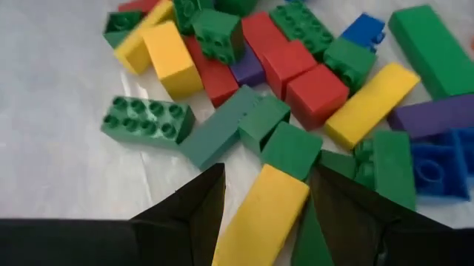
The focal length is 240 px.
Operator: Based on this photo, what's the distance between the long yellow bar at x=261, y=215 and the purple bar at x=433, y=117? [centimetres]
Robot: ~13.5 cm
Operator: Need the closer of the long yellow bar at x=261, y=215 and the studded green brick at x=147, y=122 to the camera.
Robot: the long yellow bar
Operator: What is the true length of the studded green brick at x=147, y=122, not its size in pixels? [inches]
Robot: ~2.6 in
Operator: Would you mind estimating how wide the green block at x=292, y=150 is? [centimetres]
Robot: ~3.0 cm
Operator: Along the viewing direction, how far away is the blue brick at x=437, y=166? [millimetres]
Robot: ~138 mm
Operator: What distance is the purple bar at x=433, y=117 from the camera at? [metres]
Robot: ~0.160 m
